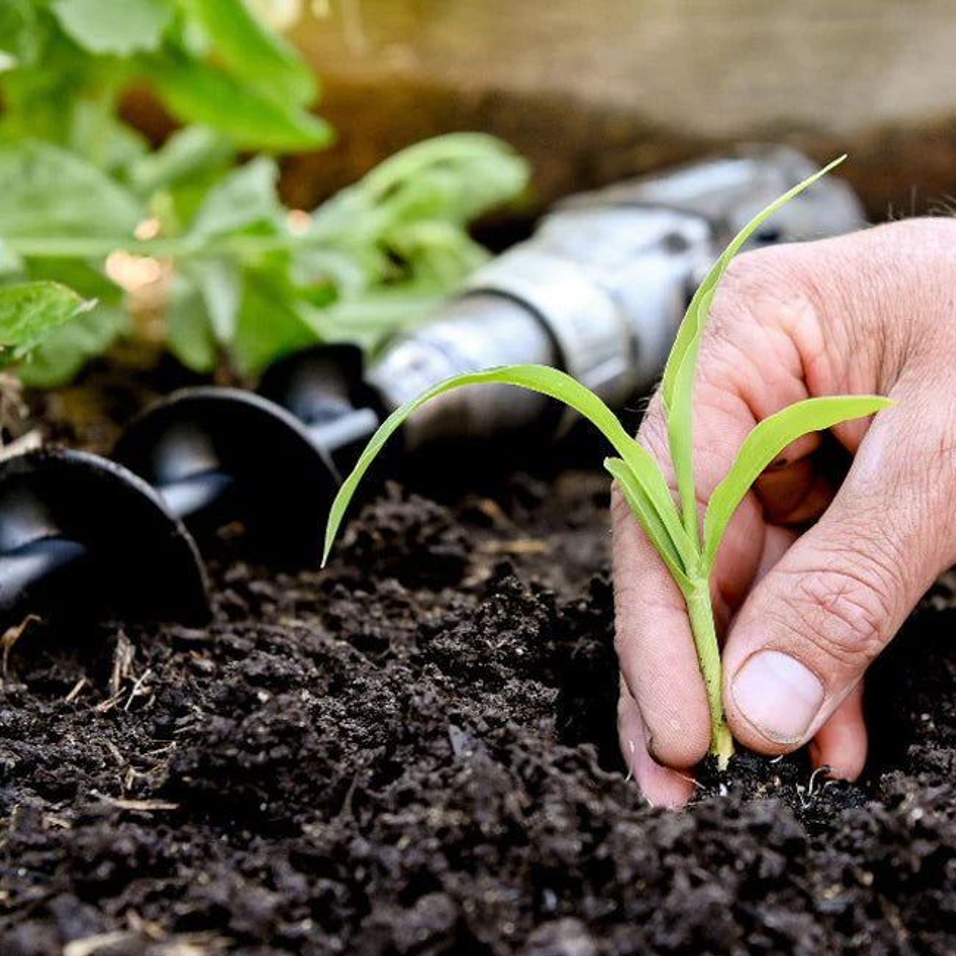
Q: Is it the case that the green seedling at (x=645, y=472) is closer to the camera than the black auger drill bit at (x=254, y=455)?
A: Yes.
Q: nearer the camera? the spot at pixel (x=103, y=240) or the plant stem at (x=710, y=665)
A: The plant stem at (x=710, y=665).
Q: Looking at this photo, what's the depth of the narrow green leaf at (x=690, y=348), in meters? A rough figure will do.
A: About 0.38 meters.
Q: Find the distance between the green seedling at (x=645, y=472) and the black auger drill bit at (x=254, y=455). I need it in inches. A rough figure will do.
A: About 6 inches.
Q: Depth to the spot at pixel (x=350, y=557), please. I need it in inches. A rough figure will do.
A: About 20 inches.
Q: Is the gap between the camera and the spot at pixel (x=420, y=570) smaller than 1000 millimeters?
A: Yes.
